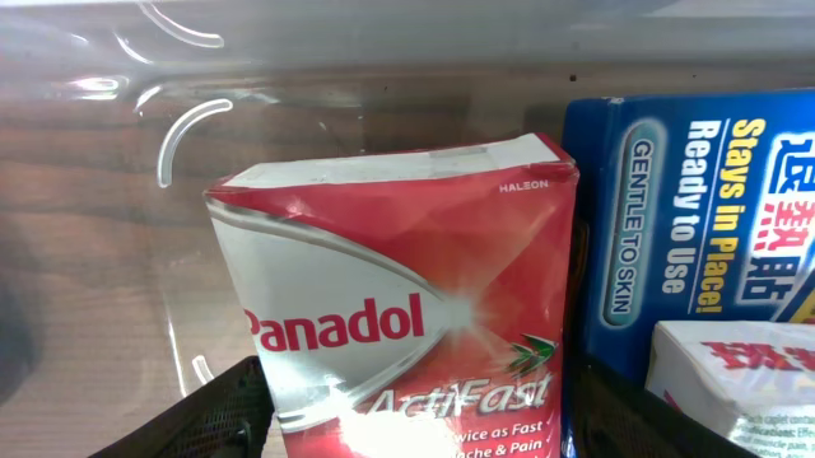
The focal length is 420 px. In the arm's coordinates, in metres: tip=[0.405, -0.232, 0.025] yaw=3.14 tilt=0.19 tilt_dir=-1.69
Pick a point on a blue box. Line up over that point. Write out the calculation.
Blue box: pixel (697, 163)
Going straight down, the gripper lands at: (407, 375)
Gap right in the picture ~ 0.057 m
Gap up in the picture ~ 0.049 m
Picture right, in the arm's axes = (cos(yaw), sin(yaw)) = (cos(3.14), sin(3.14)) = (-1.000, 0.002)
Picture up, in the arm's axes = (-sin(yaw), cos(yaw)) = (-0.002, -1.000)
Move = gap right * picture right + gap up * picture up = 0.057 * (-1.000, 0.002) + 0.049 * (-0.002, -1.000) = (-0.057, -0.049) m
Goal = tip + move = (0.405, -0.232) + (-0.057, -0.049) = (0.348, -0.281) m
Length of the move = sqrt((-0.057)**2 + (-0.049)**2) = 0.075 m
Lined up already (within 0.02 m)? 0.075 >= 0.02, so no
